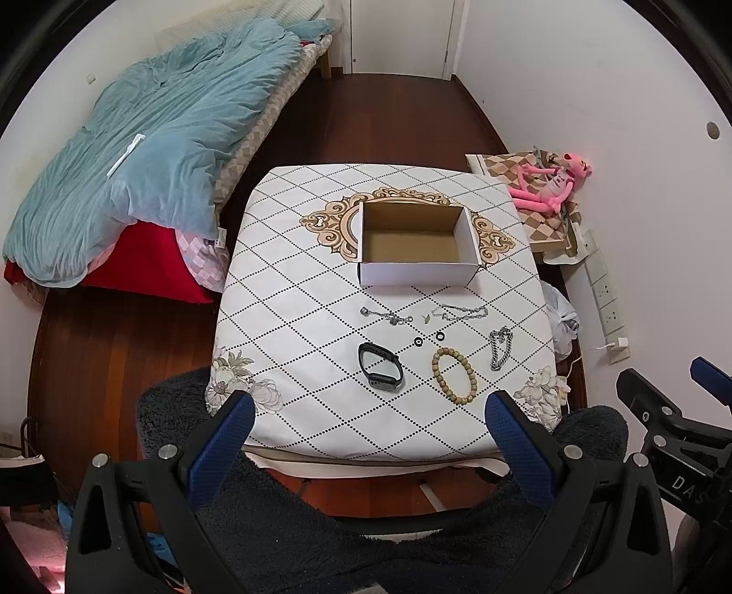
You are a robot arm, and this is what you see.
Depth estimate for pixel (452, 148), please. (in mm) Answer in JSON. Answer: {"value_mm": 1300}
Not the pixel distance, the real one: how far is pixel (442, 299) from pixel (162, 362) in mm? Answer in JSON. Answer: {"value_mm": 968}
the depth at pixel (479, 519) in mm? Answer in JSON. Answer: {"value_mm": 280}
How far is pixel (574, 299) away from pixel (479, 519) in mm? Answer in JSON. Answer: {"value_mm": 861}
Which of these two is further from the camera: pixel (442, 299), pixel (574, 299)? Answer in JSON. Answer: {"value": "pixel (574, 299)"}
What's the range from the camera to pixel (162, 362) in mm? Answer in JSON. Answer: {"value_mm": 811}
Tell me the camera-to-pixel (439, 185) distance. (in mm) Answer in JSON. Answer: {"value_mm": 548}
